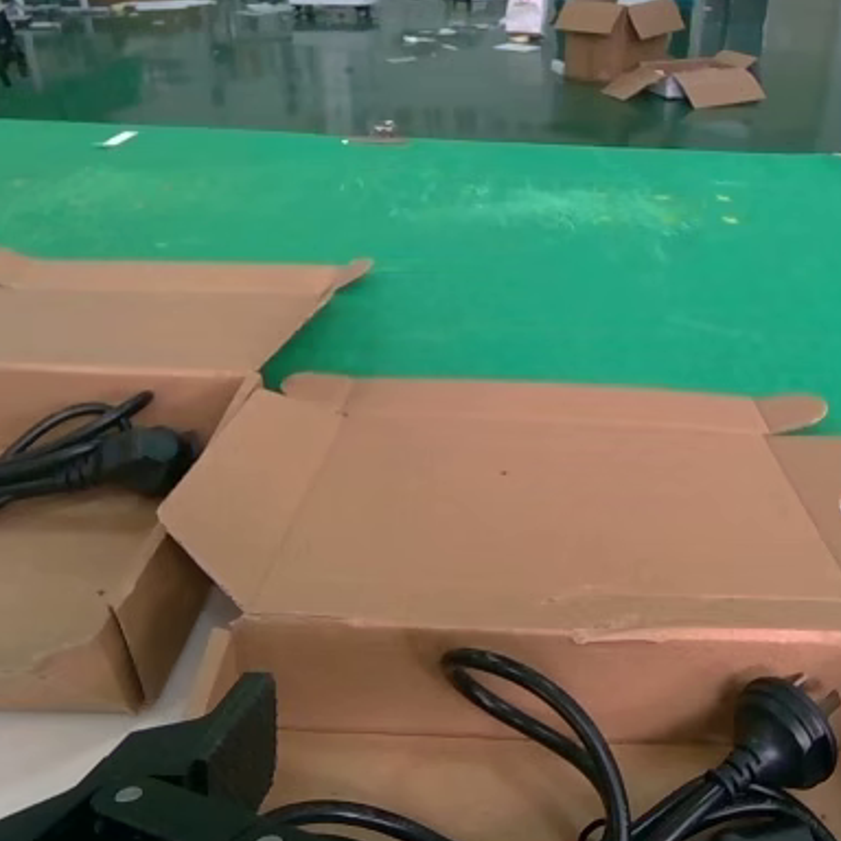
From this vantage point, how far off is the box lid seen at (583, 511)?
I'd estimate 37.8cm.
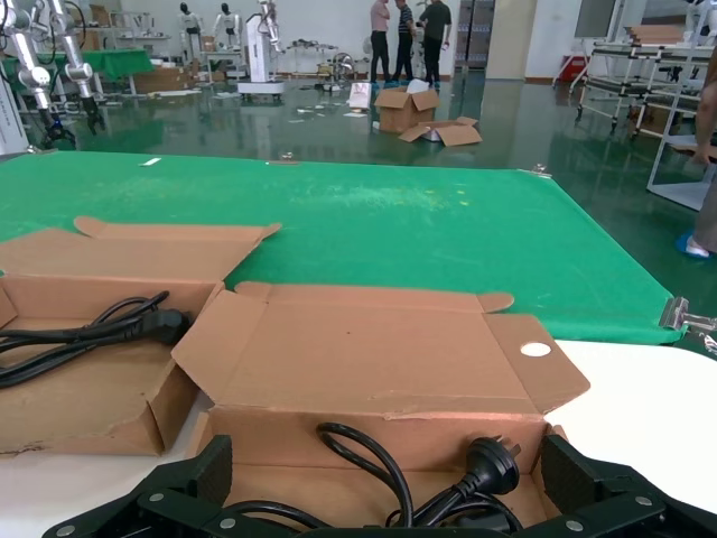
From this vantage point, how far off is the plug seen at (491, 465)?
I'd estimate 28.1cm.
